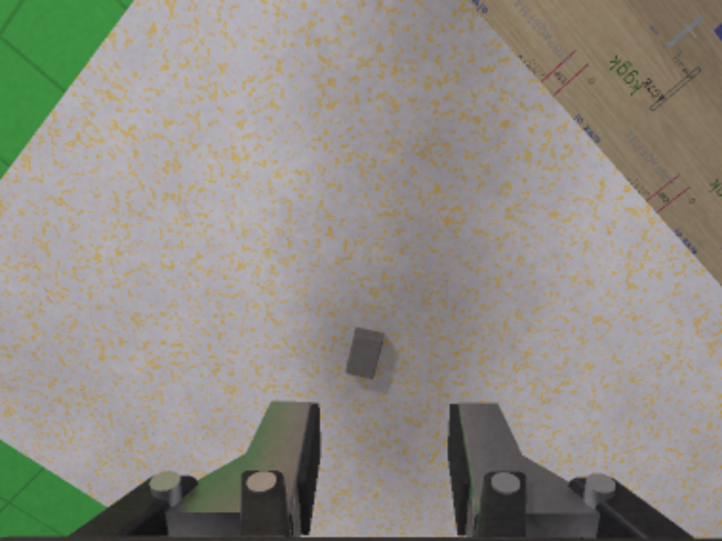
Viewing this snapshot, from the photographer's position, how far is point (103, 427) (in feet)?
1.438

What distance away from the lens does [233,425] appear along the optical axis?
430 millimetres

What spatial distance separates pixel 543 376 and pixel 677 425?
9.4cm

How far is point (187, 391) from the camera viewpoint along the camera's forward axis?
1.378 ft

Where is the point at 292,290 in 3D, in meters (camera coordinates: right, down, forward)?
(-0.039, 0.012, 0.382)

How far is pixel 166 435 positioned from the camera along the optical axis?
1.435 ft

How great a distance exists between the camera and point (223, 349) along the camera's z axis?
40.4 centimetres

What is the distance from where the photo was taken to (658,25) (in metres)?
1.040

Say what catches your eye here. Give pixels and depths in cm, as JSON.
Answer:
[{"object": "block", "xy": [364, 353], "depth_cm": 38.7}]

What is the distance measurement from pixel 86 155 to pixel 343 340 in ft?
0.566

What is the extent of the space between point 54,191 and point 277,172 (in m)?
0.122

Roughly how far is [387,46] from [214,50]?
84 millimetres

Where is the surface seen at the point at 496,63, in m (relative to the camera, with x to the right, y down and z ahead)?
(0.066, -0.100, 0.318)

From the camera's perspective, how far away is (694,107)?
3.581 ft

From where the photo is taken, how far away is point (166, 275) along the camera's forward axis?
0.384 m
